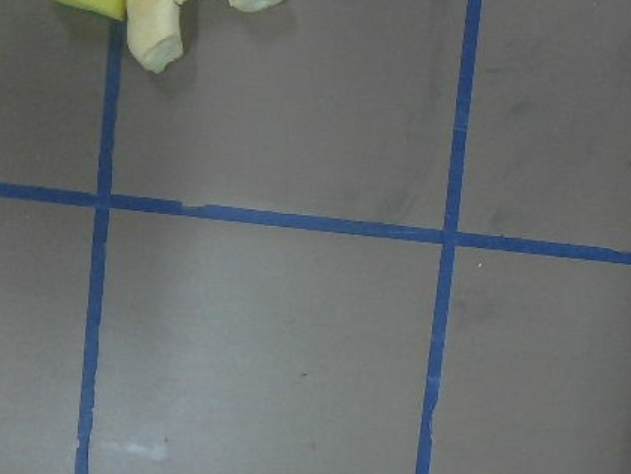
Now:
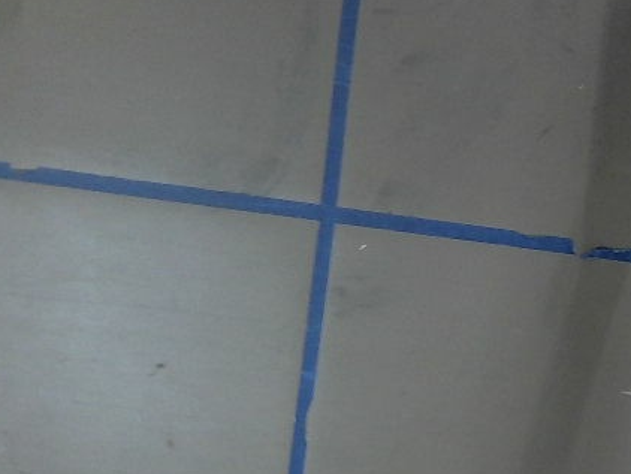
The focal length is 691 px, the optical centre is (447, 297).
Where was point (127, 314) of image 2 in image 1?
[277, 330]
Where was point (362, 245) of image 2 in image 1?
[479, 264]
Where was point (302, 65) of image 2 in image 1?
[429, 115]
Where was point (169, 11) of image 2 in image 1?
[320, 75]
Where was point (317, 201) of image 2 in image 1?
[440, 227]
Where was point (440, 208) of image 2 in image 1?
[544, 230]
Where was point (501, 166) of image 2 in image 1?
[595, 194]
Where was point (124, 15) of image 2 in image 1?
[283, 80]
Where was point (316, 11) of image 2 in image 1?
[440, 72]
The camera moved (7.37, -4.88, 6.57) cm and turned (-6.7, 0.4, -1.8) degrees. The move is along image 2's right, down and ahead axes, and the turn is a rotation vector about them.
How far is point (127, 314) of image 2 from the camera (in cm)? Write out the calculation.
Same point in image 1: (277, 330)
Lens distortion: small
Without the rotation = (277, 330) rotated by (6.7, -0.4, 1.8) degrees = (272, 244)
Parallax in x = 272 − 127 = 145 px
Pixels from centre = 272 − 447 = -175 px
Depth = (focal length × move right − pixels from centre × move ahead) ÷ parallax = (691 × 7.37 − (-175) × 6.57) ÷ 145 = (5092.67 − (-1149.75)) ÷ 145 = 6242.42 ÷ 145 = 43.1 cm
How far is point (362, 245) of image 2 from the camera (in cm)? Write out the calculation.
Same point in image 1: (479, 264)
Lens distortion: small
Without the rotation = (479, 264) rotated by (6.7, -0.4, 1.8) degrees = (477, 183)
Parallax in x = 477 − 362 = 115 px
Pixels from centre = 477 − 447 = 30 px
Depth = (focal length × move right − pixels from centre × move ahead) ÷ parallax = (691 × 7.37 − 30 × 6.57) ÷ 115 = (5092.67 − 197.1) ÷ 115 = 4895.57 ÷ 115 = 42.6 cm
